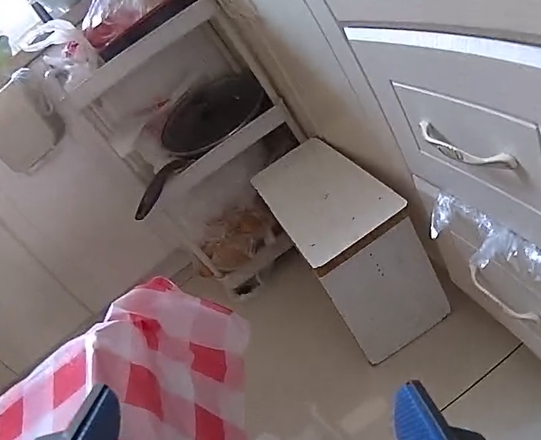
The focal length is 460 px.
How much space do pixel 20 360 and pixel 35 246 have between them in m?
0.43

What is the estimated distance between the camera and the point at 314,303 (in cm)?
96.9

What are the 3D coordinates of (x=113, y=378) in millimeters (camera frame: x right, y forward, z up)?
(-165, 437, -163)

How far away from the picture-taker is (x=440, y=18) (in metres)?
0.33

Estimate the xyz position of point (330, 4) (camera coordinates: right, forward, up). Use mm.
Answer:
(70, 484, 251)

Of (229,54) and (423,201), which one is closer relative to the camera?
(423,201)

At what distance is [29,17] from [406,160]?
146.9 cm

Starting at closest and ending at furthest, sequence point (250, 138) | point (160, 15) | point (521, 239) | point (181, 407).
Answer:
point (521, 239) → point (181, 407) → point (160, 15) → point (250, 138)

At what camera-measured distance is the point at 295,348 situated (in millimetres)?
895

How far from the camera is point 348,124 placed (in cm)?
72.6

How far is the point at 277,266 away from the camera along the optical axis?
1127 mm

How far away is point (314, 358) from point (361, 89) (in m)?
0.52

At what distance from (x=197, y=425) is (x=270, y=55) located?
671 mm

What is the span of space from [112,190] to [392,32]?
0.94 meters

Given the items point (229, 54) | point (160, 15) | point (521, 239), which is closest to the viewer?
point (521, 239)

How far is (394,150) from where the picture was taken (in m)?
0.62

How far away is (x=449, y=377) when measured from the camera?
672 millimetres

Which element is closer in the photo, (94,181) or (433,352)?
(433,352)

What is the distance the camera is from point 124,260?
1260 millimetres

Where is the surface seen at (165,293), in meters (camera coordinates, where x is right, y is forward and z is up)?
(-0.147, 0.620, -0.102)

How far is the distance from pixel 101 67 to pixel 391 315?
2.370 feet

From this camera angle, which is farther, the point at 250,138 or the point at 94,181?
the point at 94,181

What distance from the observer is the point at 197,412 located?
0.53 meters
